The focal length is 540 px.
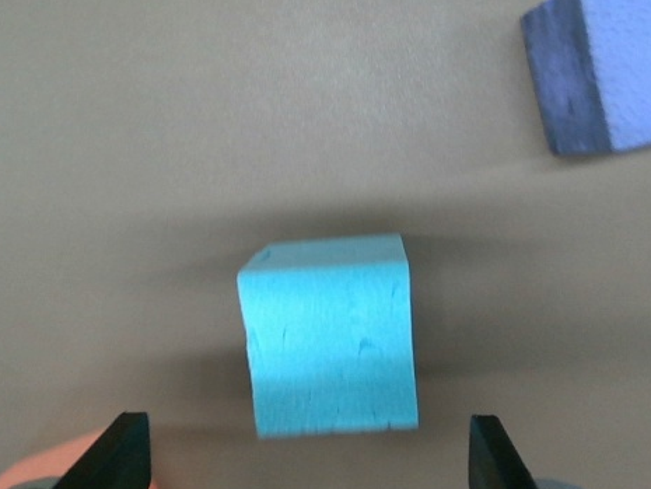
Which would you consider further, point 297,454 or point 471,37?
point 297,454

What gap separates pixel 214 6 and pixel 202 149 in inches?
2.39

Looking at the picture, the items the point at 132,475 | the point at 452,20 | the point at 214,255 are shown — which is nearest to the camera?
the point at 132,475

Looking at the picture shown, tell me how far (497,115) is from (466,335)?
99 mm

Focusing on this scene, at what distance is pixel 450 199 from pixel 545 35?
0.076 meters

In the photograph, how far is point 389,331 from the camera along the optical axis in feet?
0.609

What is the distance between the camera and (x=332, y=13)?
0.739ft

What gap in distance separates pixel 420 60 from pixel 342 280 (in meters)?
0.106

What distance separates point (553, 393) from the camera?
0.248 metres

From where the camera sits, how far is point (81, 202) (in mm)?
246

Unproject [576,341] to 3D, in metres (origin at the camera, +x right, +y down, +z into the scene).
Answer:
(0.114, 0.044, 0.243)

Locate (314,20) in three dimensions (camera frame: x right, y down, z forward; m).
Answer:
(-0.005, -0.095, 0.226)

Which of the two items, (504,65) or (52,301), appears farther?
(52,301)

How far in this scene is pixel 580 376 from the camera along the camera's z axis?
0.246 meters

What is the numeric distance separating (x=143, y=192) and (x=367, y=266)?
0.117 m

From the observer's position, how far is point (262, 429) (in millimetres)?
192

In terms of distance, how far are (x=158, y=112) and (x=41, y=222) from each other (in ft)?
0.243

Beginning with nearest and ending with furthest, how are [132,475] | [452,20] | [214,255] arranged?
[132,475] < [452,20] < [214,255]

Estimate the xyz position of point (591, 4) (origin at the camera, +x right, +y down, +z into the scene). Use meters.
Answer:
(0.085, -0.076, 0.165)

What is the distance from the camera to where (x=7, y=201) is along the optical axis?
0.248 metres

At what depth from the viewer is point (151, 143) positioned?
239 mm

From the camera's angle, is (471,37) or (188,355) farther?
(188,355)

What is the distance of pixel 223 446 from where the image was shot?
0.262 meters
